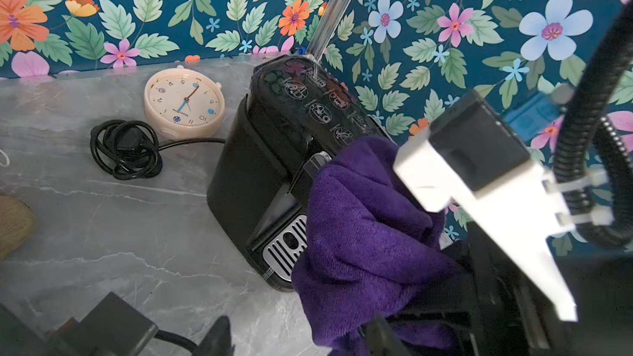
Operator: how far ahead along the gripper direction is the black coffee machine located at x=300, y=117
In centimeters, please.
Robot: I'd say 18.9 cm.
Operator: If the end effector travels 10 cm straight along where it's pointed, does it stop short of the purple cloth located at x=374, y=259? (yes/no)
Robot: no
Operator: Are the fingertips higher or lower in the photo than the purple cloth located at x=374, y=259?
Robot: The fingertips are lower in the photo.
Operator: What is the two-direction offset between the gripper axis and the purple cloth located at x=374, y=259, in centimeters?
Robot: Move 3.9 cm to the right and 2.9 cm down.
